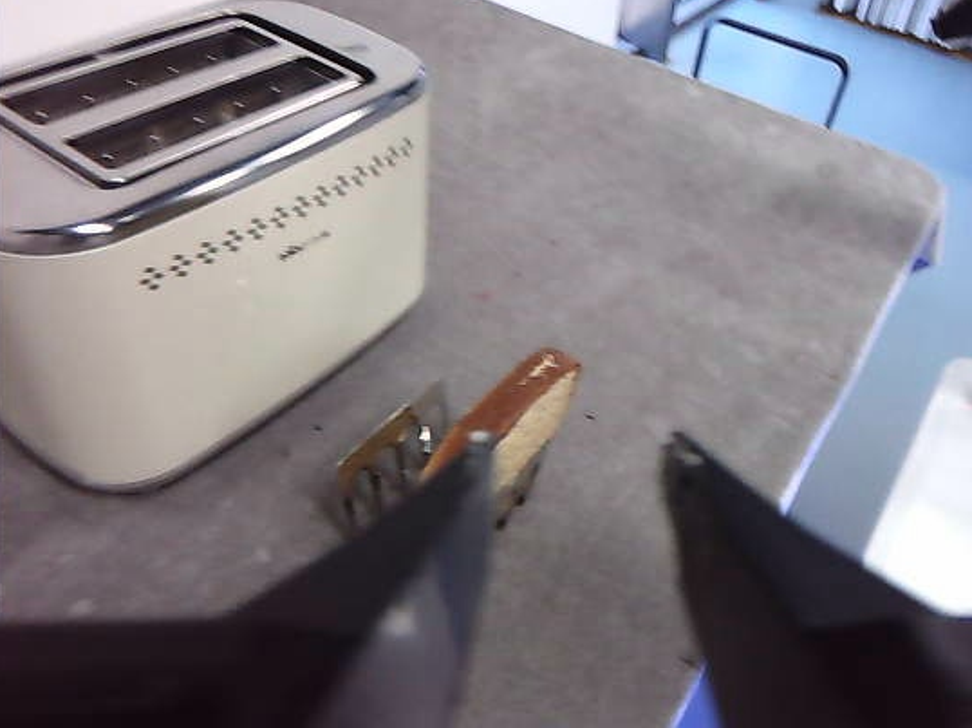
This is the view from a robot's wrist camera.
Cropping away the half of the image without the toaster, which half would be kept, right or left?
Left
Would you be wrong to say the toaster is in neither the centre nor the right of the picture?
No
